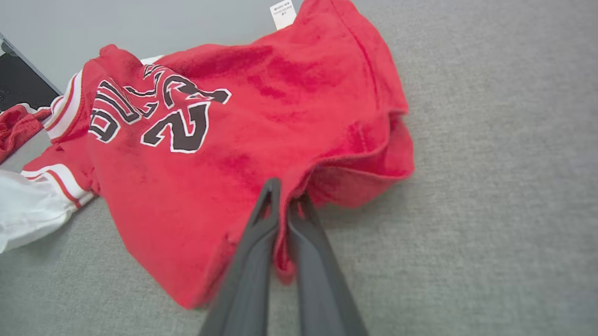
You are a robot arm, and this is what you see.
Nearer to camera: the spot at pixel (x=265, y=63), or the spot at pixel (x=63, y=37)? Going with the spot at pixel (x=265, y=63).
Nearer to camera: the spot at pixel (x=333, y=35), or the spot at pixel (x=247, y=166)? Going with the spot at pixel (x=247, y=166).
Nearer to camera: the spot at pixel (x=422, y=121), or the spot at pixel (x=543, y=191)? Going with the spot at pixel (x=543, y=191).
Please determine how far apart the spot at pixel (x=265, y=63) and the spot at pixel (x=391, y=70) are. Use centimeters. I get 10.2 centimetres.
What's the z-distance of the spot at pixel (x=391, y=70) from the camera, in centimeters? Close to 16.4 centimetres.
